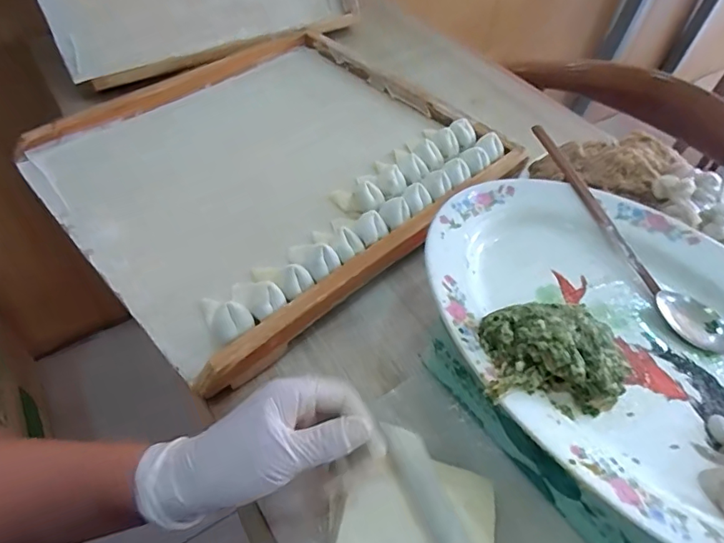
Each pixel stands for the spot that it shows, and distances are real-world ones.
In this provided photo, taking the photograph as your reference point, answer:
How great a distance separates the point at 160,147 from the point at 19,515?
1.478ft

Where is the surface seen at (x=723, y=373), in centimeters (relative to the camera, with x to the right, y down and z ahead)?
(25.3, 7.2, 36.2)

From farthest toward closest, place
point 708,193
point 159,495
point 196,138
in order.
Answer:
point 196,138 → point 708,193 → point 159,495

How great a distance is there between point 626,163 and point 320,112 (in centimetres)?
35.9

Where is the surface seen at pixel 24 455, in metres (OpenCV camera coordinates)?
(-0.221, 0.121, 0.313)

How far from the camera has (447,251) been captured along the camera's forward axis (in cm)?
39.0

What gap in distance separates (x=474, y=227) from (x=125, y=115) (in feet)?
1.547

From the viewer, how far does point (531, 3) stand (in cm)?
141.1

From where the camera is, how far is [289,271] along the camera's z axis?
1.442 feet

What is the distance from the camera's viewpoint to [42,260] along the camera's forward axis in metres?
1.036

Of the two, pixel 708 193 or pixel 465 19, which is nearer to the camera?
pixel 708 193

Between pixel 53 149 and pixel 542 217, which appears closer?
pixel 542 217

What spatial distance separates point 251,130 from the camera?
0.637m

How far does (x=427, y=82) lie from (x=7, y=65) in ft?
2.348

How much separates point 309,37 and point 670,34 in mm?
1842

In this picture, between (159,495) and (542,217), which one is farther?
(542,217)

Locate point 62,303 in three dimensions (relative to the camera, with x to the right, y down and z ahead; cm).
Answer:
(-67.7, 7.3, 108.4)

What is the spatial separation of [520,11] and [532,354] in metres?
1.373

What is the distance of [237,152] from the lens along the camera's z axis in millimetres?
627

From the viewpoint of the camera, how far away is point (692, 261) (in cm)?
40.8

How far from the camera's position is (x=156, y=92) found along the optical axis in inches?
25.30

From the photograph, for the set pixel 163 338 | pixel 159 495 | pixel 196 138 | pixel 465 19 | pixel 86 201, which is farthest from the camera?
pixel 465 19

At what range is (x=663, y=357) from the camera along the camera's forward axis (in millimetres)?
368
